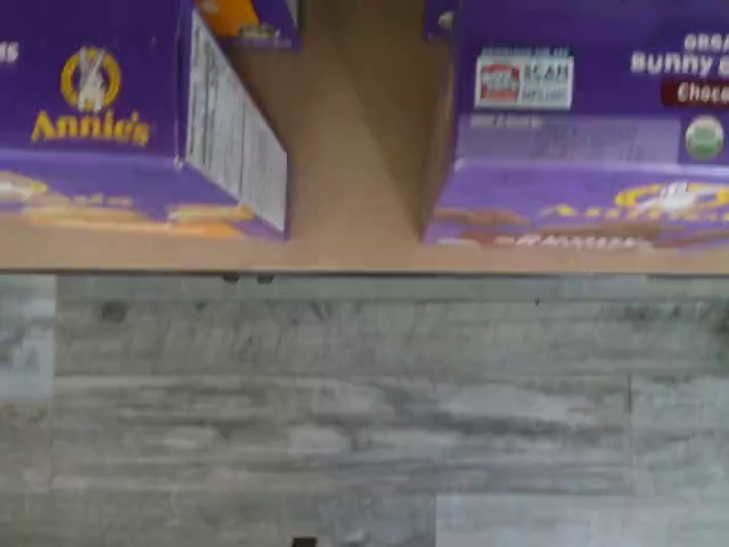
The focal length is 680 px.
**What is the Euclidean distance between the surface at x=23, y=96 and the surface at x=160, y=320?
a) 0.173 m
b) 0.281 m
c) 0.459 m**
b) 0.281 m

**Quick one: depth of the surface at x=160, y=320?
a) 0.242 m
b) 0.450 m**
b) 0.450 m

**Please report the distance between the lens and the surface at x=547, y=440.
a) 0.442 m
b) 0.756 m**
a) 0.442 m

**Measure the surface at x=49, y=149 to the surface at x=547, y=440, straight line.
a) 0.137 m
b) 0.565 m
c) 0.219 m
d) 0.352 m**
d) 0.352 m

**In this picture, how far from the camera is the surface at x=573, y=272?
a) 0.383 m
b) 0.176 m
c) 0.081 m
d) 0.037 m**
a) 0.383 m

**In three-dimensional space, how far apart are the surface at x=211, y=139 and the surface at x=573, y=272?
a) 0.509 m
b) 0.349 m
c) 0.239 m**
c) 0.239 m

